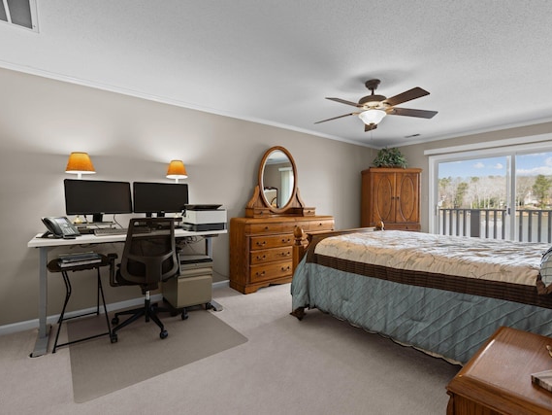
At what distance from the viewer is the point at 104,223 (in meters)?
2.88

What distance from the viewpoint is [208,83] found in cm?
302

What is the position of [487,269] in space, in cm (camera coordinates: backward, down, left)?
(-179, 38, -131)

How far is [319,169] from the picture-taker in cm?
522

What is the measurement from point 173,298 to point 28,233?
146cm

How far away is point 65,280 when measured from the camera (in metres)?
2.56

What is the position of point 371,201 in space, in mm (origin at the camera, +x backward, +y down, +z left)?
(-5477, -110, -1802)

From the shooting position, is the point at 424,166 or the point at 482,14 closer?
the point at 482,14

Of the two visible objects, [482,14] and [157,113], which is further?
[157,113]

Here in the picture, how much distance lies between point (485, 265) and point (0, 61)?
4148 mm

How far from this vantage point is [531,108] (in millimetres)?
3690

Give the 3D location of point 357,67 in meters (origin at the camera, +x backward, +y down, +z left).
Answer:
(-2.63, -1.27, -0.74)

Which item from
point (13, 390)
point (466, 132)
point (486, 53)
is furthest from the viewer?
point (466, 132)

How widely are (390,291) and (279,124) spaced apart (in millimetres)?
3166

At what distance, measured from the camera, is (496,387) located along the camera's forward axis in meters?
0.90

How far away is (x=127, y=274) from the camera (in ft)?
8.10

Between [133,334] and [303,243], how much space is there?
179 centimetres

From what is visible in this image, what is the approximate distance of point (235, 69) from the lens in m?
2.71

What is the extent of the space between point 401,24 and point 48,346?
3.61 m

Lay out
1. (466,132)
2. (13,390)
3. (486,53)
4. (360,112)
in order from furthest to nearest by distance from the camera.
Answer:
(466,132) > (360,112) > (486,53) > (13,390)

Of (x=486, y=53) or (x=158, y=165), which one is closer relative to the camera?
(x=486, y=53)

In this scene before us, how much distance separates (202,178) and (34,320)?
2224 mm

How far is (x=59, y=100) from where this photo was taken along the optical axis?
2.85 meters
